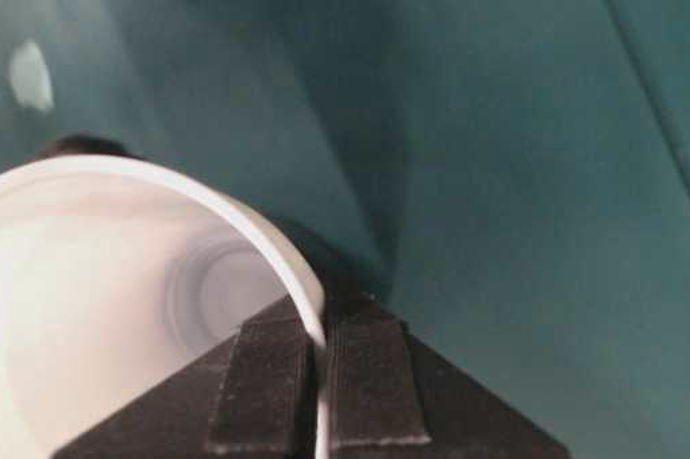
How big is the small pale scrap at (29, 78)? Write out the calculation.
Physical span ≈ 1.8 cm
Endpoints: (19, 46), (41, 112)
Span in the image = √((41 - 19)² + (112 - 46)²) = 70 px
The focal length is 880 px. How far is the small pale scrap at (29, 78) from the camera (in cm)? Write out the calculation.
Distance = focal length · physical span / span in the image = 880 · 1.8 / 70 = 22.6 cm
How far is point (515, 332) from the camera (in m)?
0.24
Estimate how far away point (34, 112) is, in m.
0.23
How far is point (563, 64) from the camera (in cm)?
22.2
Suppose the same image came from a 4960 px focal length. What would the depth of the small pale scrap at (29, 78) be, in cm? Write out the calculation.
Distance = focal length · physical span / span in the image = 4960 · 1.8 / 70 = 127.5 cm
